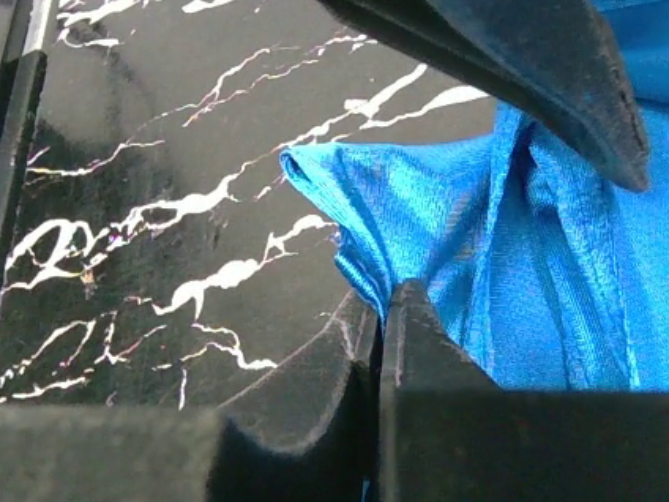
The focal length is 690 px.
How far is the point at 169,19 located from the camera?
0.964ft

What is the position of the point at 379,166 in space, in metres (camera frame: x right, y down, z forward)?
(0.010, -0.019, 0.154)

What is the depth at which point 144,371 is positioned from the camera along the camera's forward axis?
0.207 m

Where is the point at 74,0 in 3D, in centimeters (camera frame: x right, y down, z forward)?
(-12.3, -12.0, 33.7)

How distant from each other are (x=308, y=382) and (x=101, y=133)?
21.3cm

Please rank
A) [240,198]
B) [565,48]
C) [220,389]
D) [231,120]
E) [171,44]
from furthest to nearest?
[171,44]
[231,120]
[240,198]
[220,389]
[565,48]

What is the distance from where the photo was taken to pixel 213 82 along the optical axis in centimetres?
26.0

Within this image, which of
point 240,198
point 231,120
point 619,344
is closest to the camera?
point 619,344

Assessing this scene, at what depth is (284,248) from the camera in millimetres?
206

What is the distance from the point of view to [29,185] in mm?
277

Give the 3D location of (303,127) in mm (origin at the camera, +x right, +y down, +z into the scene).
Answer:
(-10, -41, 228)

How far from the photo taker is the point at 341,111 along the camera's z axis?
0.224m

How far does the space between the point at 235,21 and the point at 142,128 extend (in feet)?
0.185

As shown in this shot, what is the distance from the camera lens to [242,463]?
41 mm

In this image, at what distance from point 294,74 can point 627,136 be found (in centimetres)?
14.8

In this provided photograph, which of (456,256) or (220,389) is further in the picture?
(220,389)

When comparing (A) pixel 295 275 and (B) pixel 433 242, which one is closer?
(B) pixel 433 242

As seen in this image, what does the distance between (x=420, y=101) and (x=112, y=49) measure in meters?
0.156

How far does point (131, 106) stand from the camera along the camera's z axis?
27.4cm

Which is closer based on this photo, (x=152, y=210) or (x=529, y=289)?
(x=529, y=289)

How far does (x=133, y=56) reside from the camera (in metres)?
0.291

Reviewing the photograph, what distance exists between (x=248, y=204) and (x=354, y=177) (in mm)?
77

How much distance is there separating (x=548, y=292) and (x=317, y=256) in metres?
0.072
